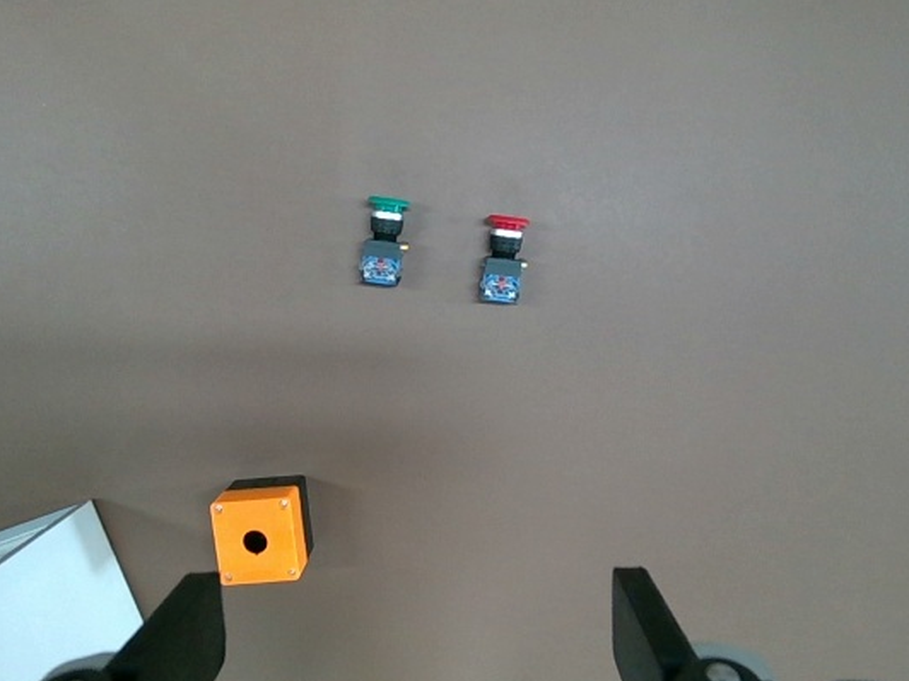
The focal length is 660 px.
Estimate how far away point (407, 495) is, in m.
0.65
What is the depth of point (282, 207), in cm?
61.2
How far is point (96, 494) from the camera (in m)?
0.65
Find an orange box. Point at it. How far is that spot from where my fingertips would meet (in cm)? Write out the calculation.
Where the fingertips would meet: pixel (418, 581), depth ≈ 16.4 cm
Orange box: pixel (262, 529), depth ≈ 59.1 cm
Ahead = object depth − fingertip depth = 59.1 − 16.4 = 42.7 cm
Right of the fingertips ≈ -16.8 cm
Down from the fingertips ≈ 11.0 cm
Distance = √(ahead² + right² + down²) = √(42.7² + (-16.8)² + 11.0²) = 47.2 cm
